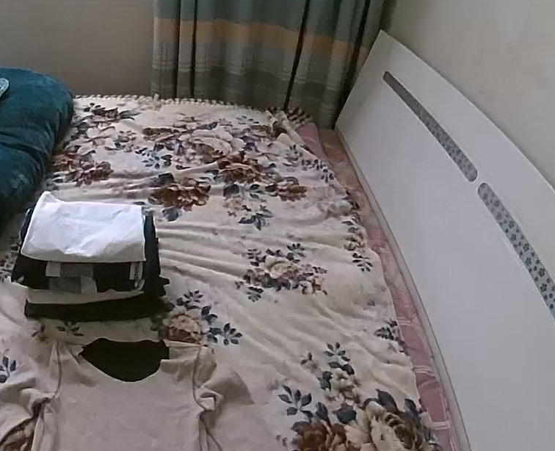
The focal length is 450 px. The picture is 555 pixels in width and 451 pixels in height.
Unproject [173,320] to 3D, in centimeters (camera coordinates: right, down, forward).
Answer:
(-22.5, 20.5, 94.9)

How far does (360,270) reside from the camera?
3.945 feet

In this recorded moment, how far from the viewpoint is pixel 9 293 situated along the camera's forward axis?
0.905m

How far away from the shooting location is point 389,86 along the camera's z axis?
1.626 metres

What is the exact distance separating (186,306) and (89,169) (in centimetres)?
61.7

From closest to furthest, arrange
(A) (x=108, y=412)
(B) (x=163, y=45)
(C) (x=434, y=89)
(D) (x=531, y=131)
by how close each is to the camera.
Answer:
(A) (x=108, y=412) < (D) (x=531, y=131) < (C) (x=434, y=89) < (B) (x=163, y=45)

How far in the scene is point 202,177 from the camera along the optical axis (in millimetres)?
1377

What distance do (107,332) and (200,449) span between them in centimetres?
33.1

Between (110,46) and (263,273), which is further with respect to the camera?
(110,46)

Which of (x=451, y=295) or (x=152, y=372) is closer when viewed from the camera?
(x=152, y=372)

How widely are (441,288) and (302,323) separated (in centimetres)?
40.6

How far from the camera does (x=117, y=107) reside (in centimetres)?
166.3

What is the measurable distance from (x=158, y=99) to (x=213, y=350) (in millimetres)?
1210

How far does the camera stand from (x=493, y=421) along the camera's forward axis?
0.847 m

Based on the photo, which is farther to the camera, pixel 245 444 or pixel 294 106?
pixel 294 106

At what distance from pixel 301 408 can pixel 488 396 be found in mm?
437

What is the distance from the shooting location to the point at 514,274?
925 millimetres

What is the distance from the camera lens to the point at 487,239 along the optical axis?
1032 millimetres

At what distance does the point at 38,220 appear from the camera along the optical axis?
0.843m

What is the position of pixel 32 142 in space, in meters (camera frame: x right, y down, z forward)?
(-0.685, -0.278, 1.171)

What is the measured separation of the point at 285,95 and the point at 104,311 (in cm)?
138.5

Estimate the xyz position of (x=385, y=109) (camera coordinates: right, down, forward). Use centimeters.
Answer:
(40.4, -44.3, 162.1)

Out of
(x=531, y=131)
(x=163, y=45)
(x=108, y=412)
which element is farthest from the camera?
(x=163, y=45)
